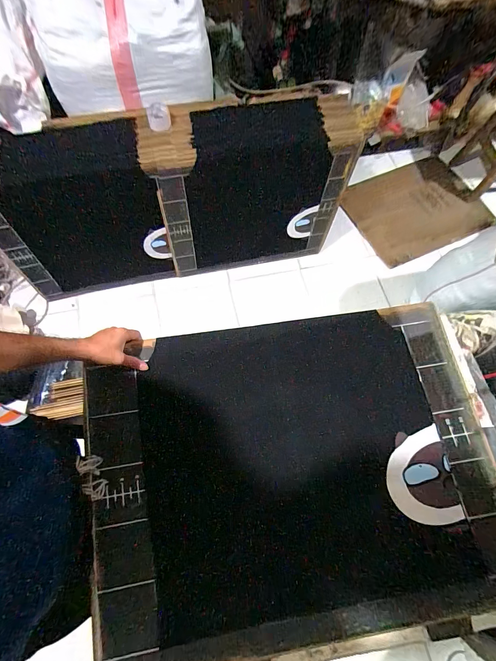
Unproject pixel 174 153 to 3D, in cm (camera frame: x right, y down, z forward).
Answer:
(-28.9, -66.3, 117.8)

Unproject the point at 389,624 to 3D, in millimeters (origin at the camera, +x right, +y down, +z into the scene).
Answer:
(247, 521, 490)

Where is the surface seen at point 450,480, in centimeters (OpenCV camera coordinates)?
(39.7, 30.2, 59.0)

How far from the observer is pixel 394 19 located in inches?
56.34

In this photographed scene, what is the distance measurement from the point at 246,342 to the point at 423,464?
43.3cm

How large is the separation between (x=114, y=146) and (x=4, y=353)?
102.2 centimetres

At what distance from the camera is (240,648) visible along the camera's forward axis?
44.6 centimetres

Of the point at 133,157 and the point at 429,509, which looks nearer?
the point at 429,509

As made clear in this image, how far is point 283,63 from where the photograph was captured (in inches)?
64.02

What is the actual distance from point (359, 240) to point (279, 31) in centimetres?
102.3

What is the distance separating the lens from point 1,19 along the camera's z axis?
104.3 centimetres

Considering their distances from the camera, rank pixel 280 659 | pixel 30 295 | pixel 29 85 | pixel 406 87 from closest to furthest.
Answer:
1. pixel 280 659
2. pixel 29 85
3. pixel 30 295
4. pixel 406 87

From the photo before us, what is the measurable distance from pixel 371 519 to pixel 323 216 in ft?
4.504

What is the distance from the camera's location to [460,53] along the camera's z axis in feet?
5.464

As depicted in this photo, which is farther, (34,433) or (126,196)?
(126,196)

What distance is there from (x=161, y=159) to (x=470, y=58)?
5.530 ft

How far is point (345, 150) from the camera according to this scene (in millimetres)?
1287

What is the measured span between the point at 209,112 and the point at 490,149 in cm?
175.7

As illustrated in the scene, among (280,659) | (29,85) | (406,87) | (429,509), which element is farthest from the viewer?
(406,87)

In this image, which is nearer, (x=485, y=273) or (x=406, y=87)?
(x=485, y=273)

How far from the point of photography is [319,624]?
0.478m

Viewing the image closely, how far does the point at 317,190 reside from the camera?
1.426m

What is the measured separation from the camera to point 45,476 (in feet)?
1.535
